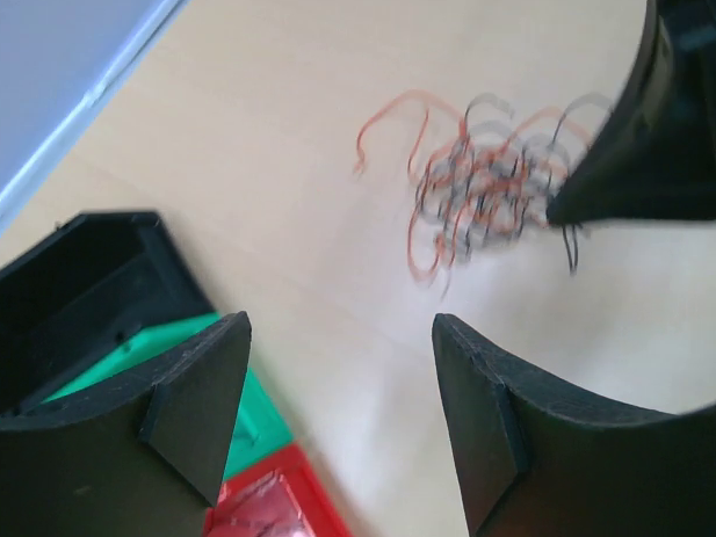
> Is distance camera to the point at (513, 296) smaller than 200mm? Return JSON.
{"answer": false}
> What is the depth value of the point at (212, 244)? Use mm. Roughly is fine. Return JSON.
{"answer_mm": 428}
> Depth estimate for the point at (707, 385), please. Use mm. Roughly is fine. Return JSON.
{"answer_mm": 340}
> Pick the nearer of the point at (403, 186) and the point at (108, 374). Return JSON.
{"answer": "point at (108, 374)"}
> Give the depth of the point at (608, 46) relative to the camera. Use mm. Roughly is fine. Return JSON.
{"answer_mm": 436}
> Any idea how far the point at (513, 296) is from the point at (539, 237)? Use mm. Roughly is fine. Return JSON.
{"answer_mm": 58}
